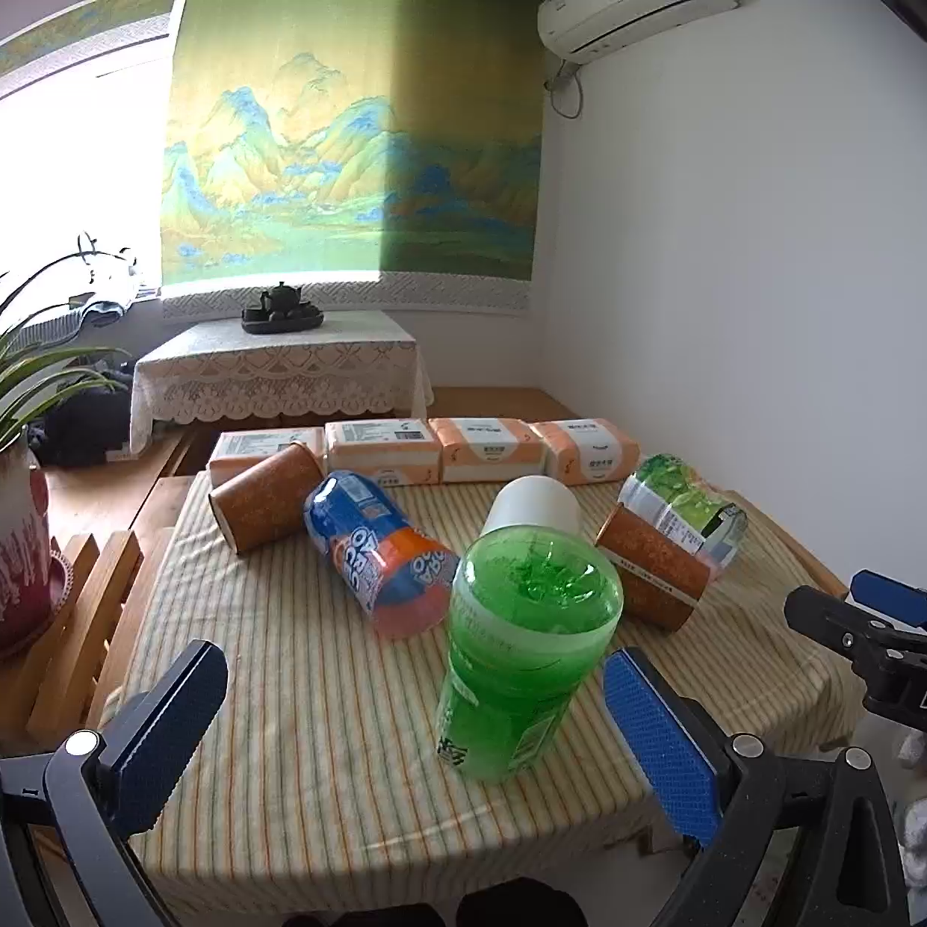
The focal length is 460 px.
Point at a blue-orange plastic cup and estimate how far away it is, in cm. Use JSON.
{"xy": [377, 557], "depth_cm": 26.8}
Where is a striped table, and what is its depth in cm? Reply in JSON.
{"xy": [295, 718], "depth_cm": 22.9}
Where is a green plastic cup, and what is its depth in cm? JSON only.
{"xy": [526, 650], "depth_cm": 14.6}
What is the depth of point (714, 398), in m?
0.999
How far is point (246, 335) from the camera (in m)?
1.161
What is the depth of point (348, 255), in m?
1.521
